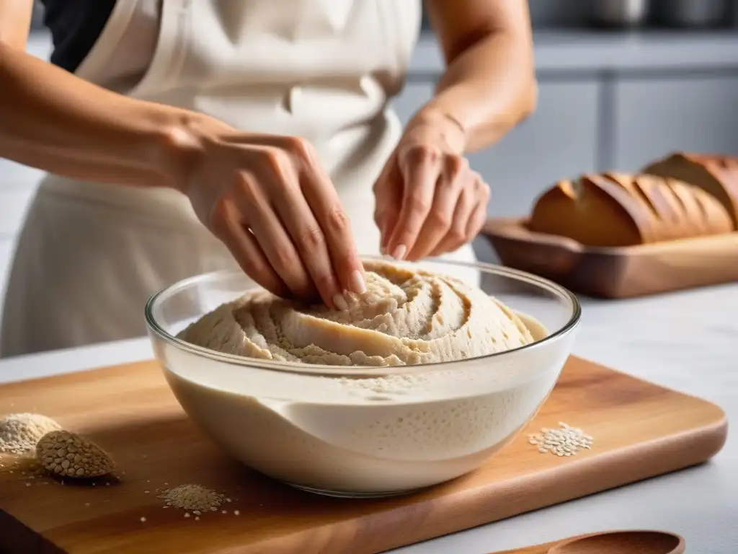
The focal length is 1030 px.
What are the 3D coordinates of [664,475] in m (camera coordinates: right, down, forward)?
(0.23, 0.16, 0.82)

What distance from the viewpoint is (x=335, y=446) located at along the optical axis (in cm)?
67

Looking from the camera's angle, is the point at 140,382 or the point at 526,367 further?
the point at 140,382

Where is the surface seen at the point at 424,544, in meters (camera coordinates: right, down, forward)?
(0.04, 0.18, 0.71)

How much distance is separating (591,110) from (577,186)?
1737 millimetres

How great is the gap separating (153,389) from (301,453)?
0.32m

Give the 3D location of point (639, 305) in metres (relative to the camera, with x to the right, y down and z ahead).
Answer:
(0.35, 0.04, 1.34)

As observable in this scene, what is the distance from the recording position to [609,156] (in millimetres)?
3398

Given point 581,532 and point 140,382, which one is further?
point 140,382

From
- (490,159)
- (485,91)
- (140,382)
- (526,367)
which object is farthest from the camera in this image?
(490,159)

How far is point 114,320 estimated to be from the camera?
133 centimetres

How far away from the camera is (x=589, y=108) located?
3.28 m

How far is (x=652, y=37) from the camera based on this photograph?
3.43 m

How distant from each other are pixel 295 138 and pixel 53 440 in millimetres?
292

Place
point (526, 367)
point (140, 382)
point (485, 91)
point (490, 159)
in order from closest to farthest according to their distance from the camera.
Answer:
point (526, 367)
point (140, 382)
point (485, 91)
point (490, 159)

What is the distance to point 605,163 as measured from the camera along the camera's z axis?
3.40m

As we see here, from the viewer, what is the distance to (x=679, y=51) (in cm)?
331

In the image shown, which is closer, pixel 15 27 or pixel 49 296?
pixel 15 27

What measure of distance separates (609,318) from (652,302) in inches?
4.3

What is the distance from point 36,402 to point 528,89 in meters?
0.75

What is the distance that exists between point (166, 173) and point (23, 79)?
198 millimetres

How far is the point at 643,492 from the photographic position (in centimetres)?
78

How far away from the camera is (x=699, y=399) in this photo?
907mm
